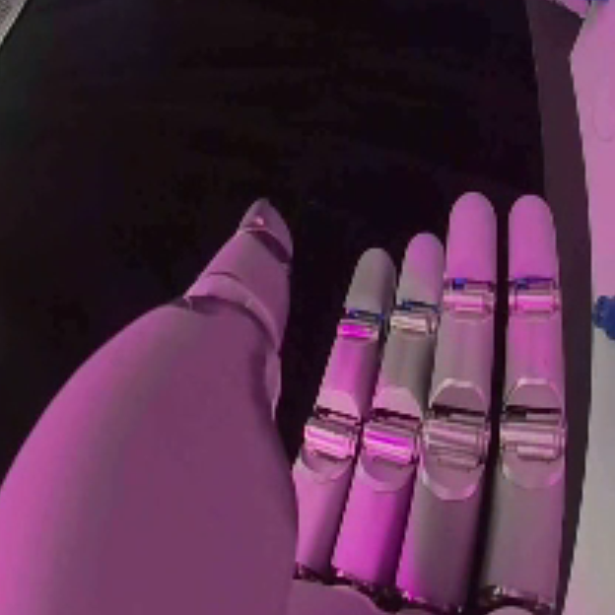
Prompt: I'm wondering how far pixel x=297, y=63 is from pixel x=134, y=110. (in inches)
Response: approx 13.3 inches

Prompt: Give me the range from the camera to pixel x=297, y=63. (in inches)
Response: 28.9 inches from the camera.

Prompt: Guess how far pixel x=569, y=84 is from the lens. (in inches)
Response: Looks like 12.0 inches.

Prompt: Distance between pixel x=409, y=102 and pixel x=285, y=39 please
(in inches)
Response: Looks like 10.7 inches.

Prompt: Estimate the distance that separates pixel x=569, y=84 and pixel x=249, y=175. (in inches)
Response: About 19.4 inches apart.

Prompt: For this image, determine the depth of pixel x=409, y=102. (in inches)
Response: Depth: 26.9 inches.

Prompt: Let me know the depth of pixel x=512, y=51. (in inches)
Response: It's about 27.6 inches away.

